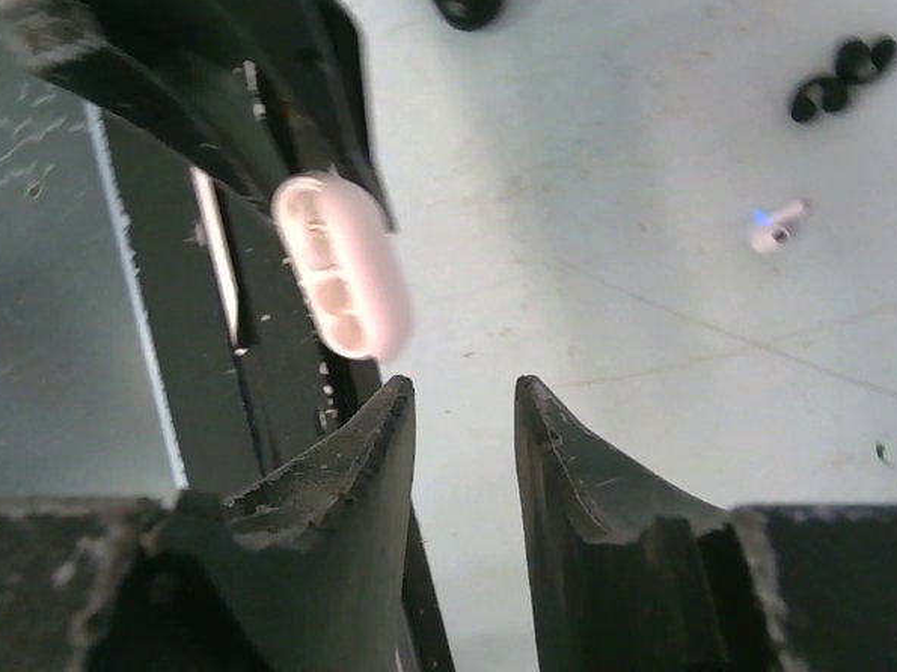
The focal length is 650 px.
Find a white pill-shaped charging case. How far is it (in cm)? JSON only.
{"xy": [329, 216], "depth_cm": 21.3}
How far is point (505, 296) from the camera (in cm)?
36.7
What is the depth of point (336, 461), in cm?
9.4
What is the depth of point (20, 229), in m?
0.458
